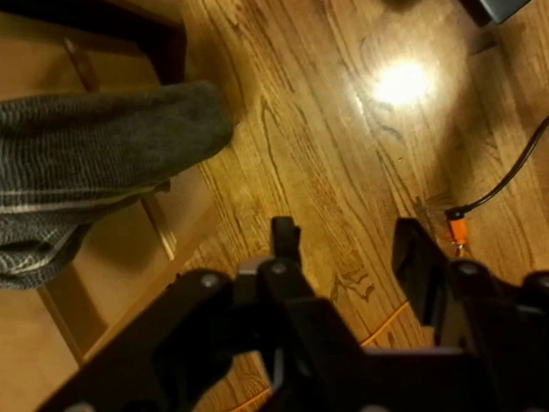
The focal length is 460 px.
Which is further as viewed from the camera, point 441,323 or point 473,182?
point 473,182

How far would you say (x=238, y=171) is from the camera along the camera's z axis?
1.045m

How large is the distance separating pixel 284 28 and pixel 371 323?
2.280 ft

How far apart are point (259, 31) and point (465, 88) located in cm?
44.0

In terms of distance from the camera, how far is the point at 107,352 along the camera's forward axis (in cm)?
9.2

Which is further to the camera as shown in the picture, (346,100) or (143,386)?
(346,100)

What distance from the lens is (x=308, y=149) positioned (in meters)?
1.021

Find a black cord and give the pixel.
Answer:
(547, 121)

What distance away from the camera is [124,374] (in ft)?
0.283

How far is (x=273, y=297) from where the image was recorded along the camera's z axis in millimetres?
111

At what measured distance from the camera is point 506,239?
1028 millimetres

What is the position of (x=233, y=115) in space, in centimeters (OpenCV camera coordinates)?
(-9.0, -19.8, 101.6)

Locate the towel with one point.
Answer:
[45, 167]

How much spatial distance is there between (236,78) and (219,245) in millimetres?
383

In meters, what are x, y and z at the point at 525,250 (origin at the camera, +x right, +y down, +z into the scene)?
(0.549, 0.099, 1.030)

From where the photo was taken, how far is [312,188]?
104.2 centimetres

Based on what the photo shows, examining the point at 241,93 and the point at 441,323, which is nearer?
the point at 441,323

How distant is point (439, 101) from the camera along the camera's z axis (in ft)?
3.189

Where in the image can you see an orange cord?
[388, 321]

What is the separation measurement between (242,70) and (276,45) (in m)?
0.087
